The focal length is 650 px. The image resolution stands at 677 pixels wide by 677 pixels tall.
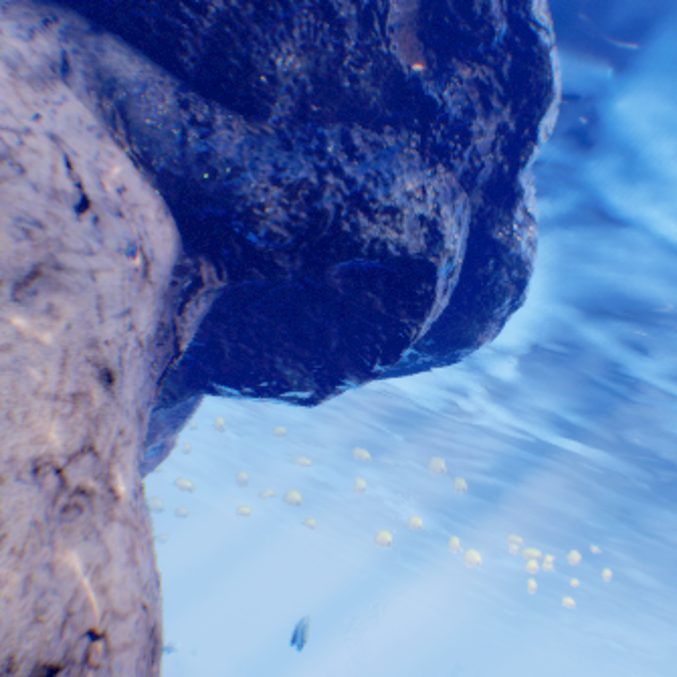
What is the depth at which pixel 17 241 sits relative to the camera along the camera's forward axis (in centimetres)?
308

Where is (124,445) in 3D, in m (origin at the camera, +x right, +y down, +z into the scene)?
(-1.03, 0.54, 3.34)

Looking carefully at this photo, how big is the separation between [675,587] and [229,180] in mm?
24945

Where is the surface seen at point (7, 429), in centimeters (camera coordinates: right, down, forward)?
(-121, 35, 260)

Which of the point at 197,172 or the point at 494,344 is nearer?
the point at 197,172

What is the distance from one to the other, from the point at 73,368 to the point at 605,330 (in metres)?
10.2

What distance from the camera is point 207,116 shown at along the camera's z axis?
4519mm

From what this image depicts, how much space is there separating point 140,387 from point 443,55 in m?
3.22

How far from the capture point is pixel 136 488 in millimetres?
3439

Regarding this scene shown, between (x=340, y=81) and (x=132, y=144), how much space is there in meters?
1.47

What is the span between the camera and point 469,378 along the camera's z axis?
51.2ft

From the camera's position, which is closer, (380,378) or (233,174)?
(233,174)

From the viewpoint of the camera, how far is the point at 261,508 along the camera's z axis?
56.1m

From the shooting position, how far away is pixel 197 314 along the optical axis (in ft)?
15.8

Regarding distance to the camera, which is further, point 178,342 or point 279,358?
point 279,358

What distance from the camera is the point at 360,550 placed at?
5276 centimetres

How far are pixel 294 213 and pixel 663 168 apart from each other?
220 inches

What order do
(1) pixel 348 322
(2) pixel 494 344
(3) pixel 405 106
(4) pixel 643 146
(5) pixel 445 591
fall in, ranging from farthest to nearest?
(5) pixel 445 591
(2) pixel 494 344
(4) pixel 643 146
(1) pixel 348 322
(3) pixel 405 106

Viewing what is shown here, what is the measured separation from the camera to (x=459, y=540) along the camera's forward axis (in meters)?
32.4

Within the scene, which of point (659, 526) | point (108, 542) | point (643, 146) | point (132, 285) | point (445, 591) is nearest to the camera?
point (108, 542)

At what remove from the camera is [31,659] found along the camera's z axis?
2.38m

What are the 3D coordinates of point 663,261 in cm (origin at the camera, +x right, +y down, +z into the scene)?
(486, -114, 913)

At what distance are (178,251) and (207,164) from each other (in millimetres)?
614
